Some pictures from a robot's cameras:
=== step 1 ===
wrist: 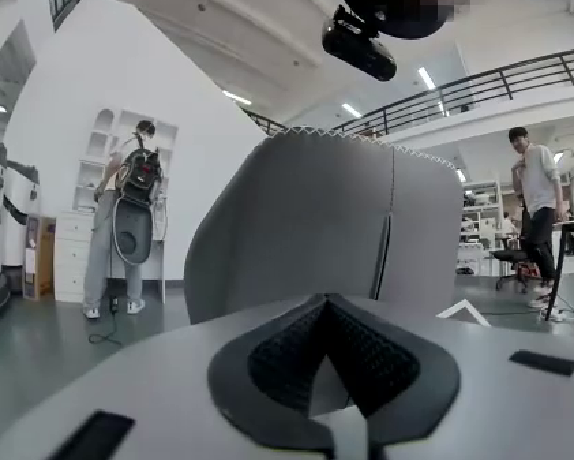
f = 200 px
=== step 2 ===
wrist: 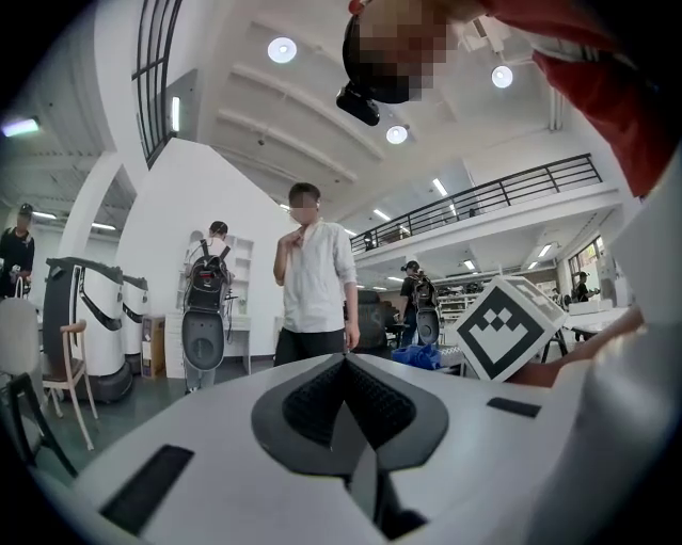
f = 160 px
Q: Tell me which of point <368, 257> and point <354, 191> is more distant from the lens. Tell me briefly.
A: Point <354, 191> is deeper.
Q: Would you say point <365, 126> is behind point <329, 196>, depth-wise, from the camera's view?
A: No.
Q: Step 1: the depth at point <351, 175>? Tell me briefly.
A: 0.185 meters from the camera.
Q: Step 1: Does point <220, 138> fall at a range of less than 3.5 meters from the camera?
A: Yes.
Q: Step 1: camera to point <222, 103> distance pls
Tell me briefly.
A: Estimated at 2.655 meters.
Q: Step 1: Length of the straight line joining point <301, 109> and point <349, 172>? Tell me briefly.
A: I get 7.231 meters.
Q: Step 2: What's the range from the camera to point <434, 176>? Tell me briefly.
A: 4.397 meters from the camera.
